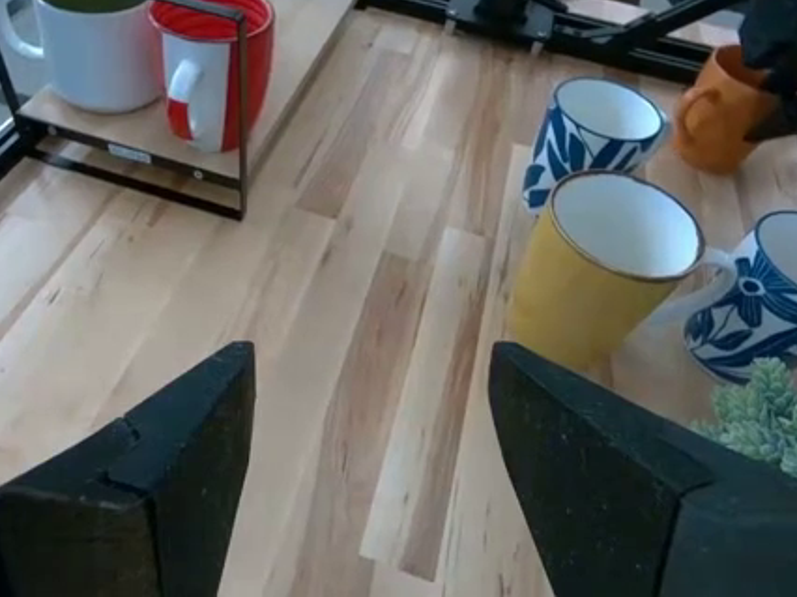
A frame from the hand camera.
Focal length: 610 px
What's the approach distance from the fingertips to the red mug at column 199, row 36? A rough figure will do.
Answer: 33 centimeters
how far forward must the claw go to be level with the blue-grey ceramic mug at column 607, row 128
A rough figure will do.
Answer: 39 centimeters
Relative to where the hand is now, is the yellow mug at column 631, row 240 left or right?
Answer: right
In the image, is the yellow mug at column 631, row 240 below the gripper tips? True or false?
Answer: false
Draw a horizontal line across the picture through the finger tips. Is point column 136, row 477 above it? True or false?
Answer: false
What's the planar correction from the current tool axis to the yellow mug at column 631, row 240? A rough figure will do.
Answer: 19 centimeters right, 6 centimeters down
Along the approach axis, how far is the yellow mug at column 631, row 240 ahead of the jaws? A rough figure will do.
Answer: 28 centimeters
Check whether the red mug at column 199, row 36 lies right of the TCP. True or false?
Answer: false
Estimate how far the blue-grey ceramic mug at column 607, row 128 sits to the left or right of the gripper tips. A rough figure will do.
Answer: 21 centimeters right
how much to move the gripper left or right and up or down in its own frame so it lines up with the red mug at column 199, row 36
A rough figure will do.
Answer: 9 centimeters left, 6 centimeters up
